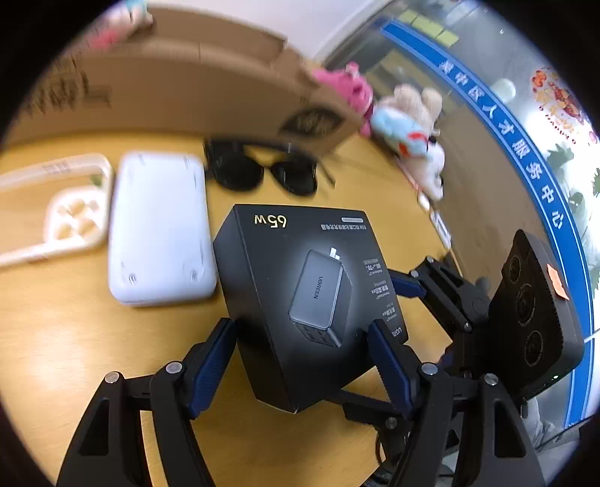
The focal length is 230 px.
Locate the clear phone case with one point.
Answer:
(56,210)

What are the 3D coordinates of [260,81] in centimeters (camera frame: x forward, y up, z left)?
(15.0, 15.0, 3.4)

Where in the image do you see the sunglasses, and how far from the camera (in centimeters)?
(237,171), 20.5 centimeters

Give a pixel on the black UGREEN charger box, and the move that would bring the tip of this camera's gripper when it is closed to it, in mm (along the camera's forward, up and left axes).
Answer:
[300,296], offset (-17, 16, 0)

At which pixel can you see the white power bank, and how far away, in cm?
(158, 232), 12.6 cm

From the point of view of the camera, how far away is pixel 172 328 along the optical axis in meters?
0.13

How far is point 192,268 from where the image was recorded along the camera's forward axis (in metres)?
0.13

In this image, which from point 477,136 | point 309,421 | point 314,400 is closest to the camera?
point 314,400

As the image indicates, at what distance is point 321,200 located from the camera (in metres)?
0.28

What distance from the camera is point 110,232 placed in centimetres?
11.3

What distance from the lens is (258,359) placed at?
113mm

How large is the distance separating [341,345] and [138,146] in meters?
0.23

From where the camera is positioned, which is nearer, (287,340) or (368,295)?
(287,340)

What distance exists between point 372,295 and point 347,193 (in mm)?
227

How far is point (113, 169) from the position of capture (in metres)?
0.13

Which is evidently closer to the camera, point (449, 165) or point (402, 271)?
point (402, 271)

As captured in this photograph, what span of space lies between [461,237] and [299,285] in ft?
2.40

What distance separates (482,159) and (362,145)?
16.90 inches

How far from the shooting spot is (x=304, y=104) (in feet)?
0.63

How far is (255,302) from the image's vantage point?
10.8cm

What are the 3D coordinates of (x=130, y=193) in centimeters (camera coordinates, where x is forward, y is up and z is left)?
(12.2, 4.5, 11.7)
